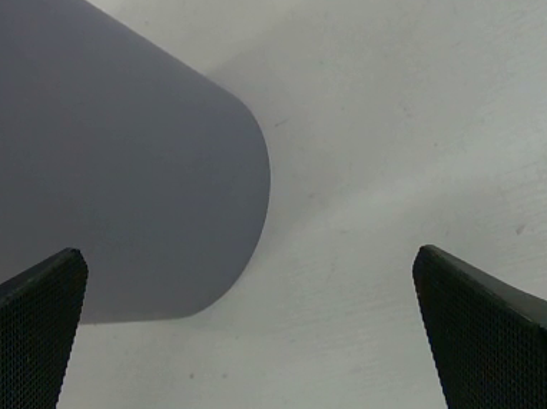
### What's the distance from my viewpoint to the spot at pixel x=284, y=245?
15.0 in

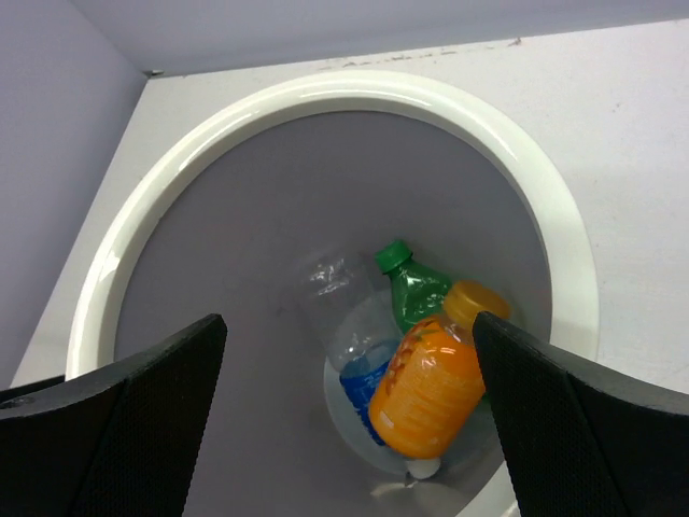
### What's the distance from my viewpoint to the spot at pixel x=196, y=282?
10.9 in

